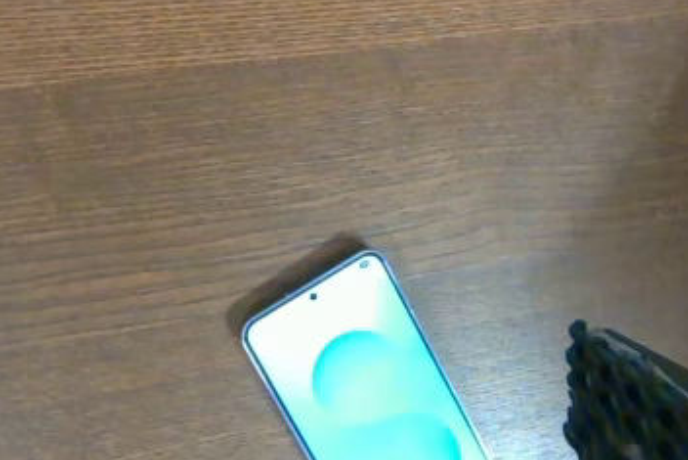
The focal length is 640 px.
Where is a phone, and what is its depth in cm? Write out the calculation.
Position in the image: (337, 345)
Edge pixels: (300, 439), (438, 366)
Size in pixels = √((438 - 300)² + (439 - 366)²) = 156 px
Real size ≈ 6.8 cm
Depth = focal length × real size / size in pixels = 640 × 6.8 / 156 = 27.9 cm
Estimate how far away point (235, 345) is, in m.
0.271
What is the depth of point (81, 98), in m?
0.257
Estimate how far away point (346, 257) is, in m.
0.281
